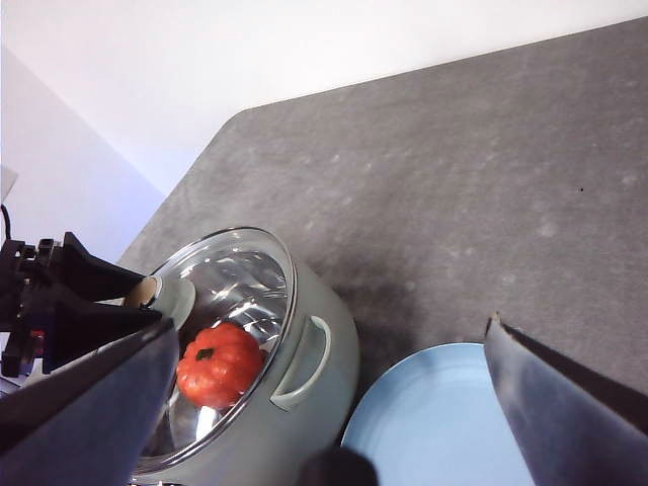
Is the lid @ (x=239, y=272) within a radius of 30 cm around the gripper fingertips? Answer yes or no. no
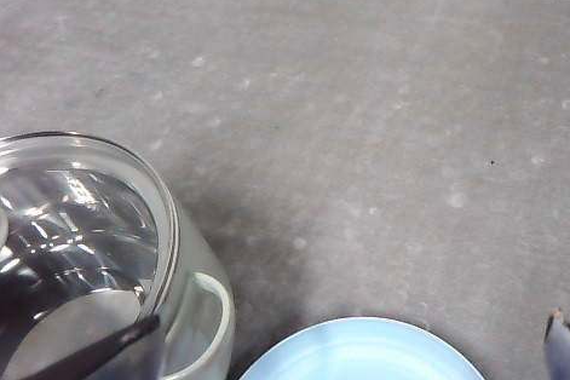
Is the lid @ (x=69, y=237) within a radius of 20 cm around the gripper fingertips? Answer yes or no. no
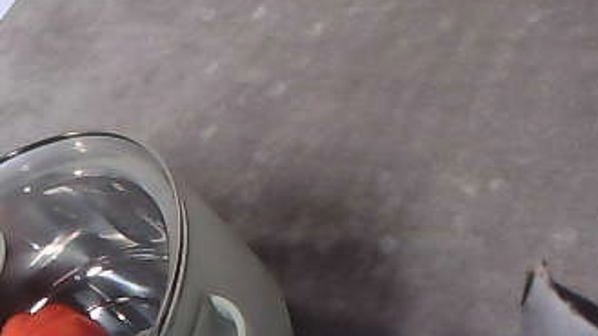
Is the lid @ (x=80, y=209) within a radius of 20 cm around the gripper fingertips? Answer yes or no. no
